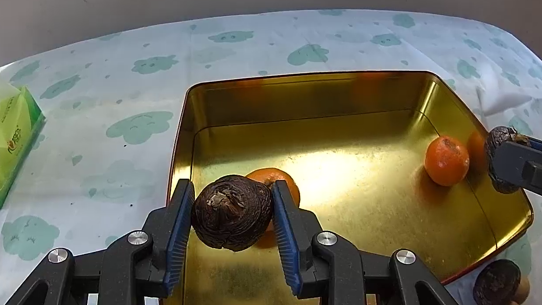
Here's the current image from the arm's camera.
Seen by the camera, which item is not farther left, the small orange near (445,163) or the dark wrinkled fruit near (233,210)?
A: the dark wrinkled fruit B: the small orange
=> B
To push the gold tin tray near (353,137) off the farther of the photo's left and right edges, which side of it do I poke, left or right?
A: left B: right
=> B
Which way should a virtual pan shift the view, right or left, so that the small orange near (445,163) drifts toward the edge?
A: right B: left
=> B
